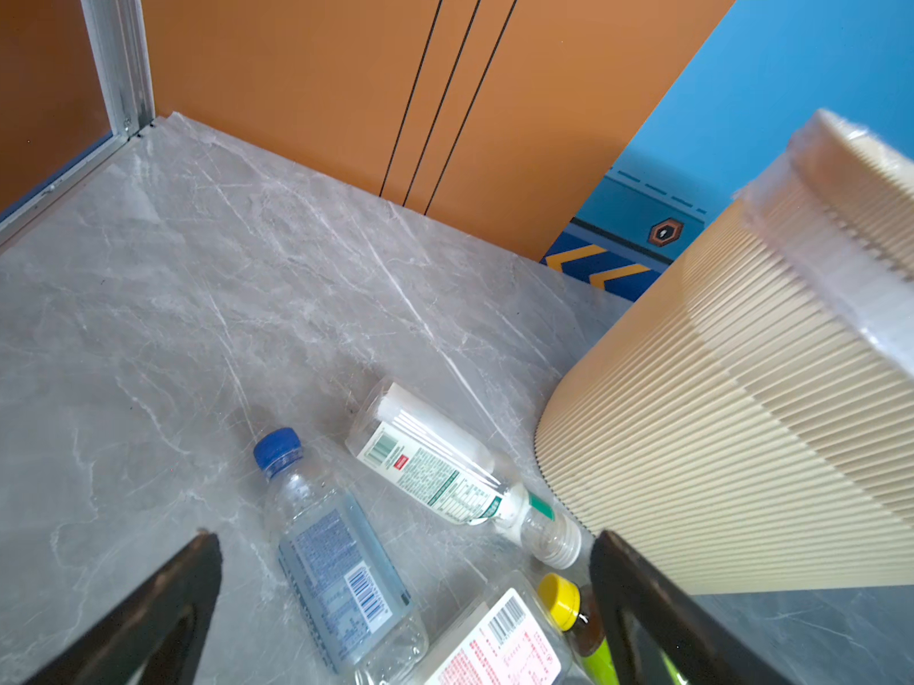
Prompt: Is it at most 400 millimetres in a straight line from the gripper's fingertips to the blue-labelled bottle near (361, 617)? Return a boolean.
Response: True

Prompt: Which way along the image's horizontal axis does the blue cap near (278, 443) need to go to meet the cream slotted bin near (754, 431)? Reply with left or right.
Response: Right

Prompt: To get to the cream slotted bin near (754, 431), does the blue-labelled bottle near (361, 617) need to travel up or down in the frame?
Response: Up

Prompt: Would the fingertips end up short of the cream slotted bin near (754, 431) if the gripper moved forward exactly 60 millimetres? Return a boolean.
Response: True

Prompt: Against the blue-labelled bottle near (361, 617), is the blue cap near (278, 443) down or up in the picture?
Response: Up

